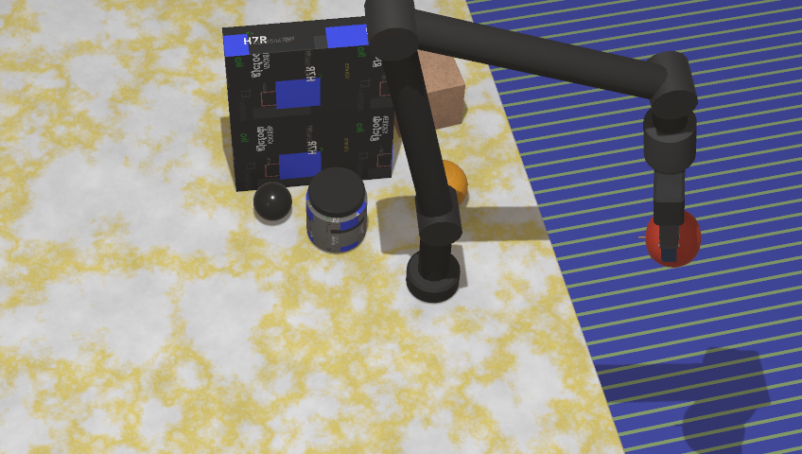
(1) What is the distance between the camera and the spot at pixel (561, 147)?
Solution: Around 3.44 meters.
(2) Find the depth of the box at (306, 102).
Solution: Maybe 2.29 meters.
(3) Estimate the camera's range to the ball at (272, 201).
Solution: Depth: 2.37 meters.
(4) Estimate, in the real 3D scene, the distance from the ball at (272, 201) to the spot at pixel (427, 148).
Solution: About 0.38 meters apart.
(5) Need depth of the spot at pixel (335, 165) from the camera.
Solution: I'd estimate 2.42 meters.
(6) How far is the jar at (336, 210) from where the picture was taken?
Solution: 2.30 meters or so.
(7) Is the spot at pixel (363, 190) out past 5 meters from the camera? True or false?
Solution: false
(8) distance from camera to the spot at pixel (429, 68)?
Solution: About 2.46 meters.
